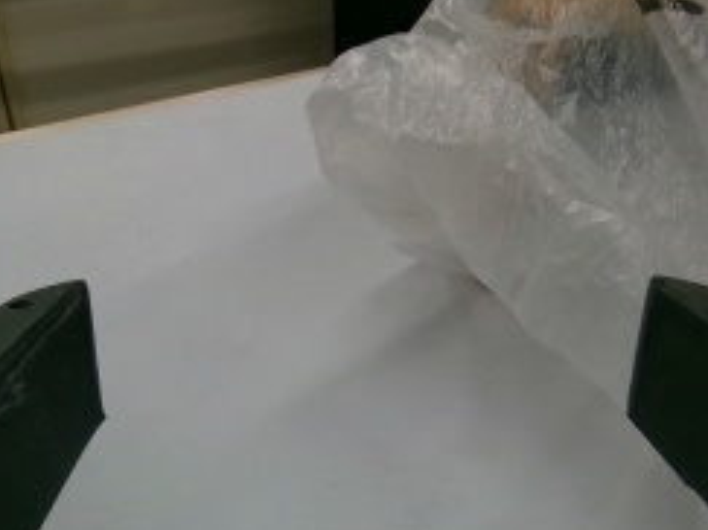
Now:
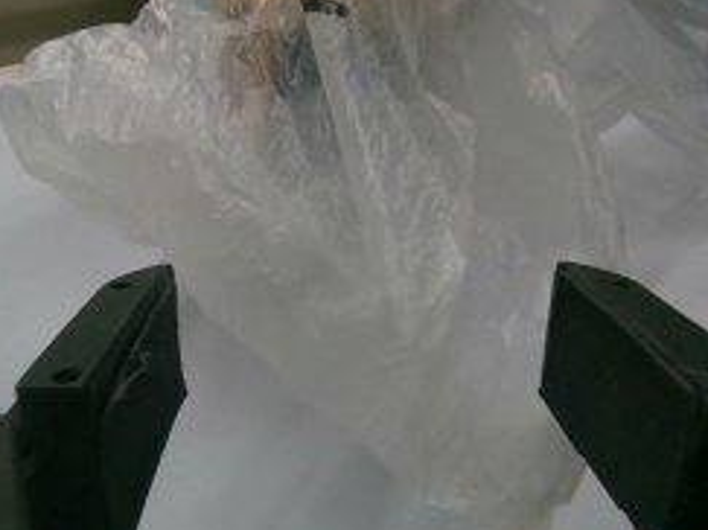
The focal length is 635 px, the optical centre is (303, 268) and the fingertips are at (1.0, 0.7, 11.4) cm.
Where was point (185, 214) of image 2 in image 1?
[514, 218]
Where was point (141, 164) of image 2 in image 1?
[469, 166]
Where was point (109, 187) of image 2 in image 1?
[420, 190]
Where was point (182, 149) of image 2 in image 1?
[519, 151]
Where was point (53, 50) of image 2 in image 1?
[361, 55]
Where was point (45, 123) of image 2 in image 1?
[363, 124]
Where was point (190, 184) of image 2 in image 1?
[528, 187]
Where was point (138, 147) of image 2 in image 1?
[470, 147]
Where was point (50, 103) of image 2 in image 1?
[372, 104]
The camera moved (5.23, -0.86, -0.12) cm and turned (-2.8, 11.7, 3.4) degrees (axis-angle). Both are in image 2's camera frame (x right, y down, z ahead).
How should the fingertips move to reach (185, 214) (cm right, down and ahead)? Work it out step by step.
Match in image 1: (514, 218)
Lens distortion: small
Without the rotation = (514, 218) rotated by (2.8, -11.7, -3.4) degrees = (374, 181)
Disparity in x = 374 − 185 = 189 px
Pixels from centre = 374 − 303 = 71 px
Depth = (focal length × move right − pixels from centre × move ahead) / disparity = (635 × 5.23 − 71 × (-0.12)) / 189 = (3321.05 − (-8.52)) / 189 = 3329.57 / 189 = 17.6 cm
Right of the camera = (x − centre x) × depth / focal length = (185 − 303) × 17.6 / 635 = -3.3 cm
Down from the camera = (y − centre y) × depth / focal length = (214 − 268) × 17.6 / 635 = -1.5 cm
Offset = (right, down, depth) − fingertips = (-3.3, -1.5, 17.6) − (1.0, 0.7, 11.4) = (-4.3, -2.2, 6.2) cm
Is that point where the fingertips would close? no
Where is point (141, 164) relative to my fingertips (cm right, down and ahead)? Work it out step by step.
Match in image 1: (469, 166)
Lens distortion: small
Without the rotation = (469, 166) rotated by (2.8, -11.7, -3.4) degrees = (330, 132)
Disparity in x = 330 − 141 = 189 px
Pixels from centre = 330 − 303 = 27 px
Depth = (focal length × move right − pixels from centre × move ahead) / disparity = (635 × 5.23 − 27 × (-0.12)) / 189 = (3321.05 − (-3.24)) / 189 = 3324.29 / 189 = 17.6 cm
Right of the camera = (x − centre x) × depth / focal length = (141 − 303) × 17.6 / 635 = -4.5 cm
Down from the camera = (y − centre y) × depth / focal length = (164 − 268) × 17.6 / 635 = -2.9 cm
Offset = (right, down, depth) − fingertips = (-4.5, -2.9, 17.6) − (1.0, 0.7, 11.4) = (-5.5, -3.6, 6.2) cm
Is that point where the fingertips would close? no
